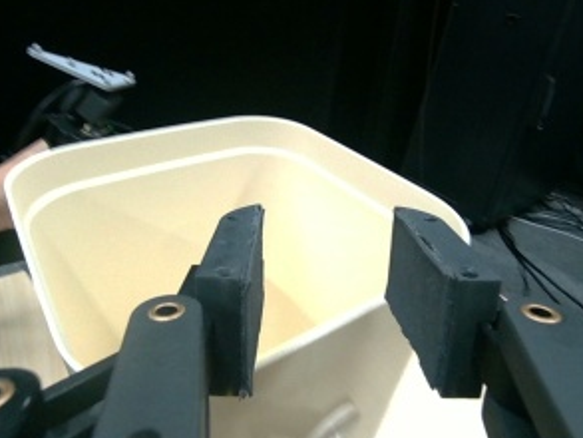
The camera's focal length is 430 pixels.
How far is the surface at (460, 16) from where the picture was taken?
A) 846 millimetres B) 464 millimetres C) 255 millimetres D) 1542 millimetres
D)
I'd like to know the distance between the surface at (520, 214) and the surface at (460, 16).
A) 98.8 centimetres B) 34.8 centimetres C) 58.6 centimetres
A)
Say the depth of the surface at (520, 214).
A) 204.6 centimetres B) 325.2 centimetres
A)
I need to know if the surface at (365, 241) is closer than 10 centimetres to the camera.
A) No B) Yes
A)
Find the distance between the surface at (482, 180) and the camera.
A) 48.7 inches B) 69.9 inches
B)
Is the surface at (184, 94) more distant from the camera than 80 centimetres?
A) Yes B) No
A)
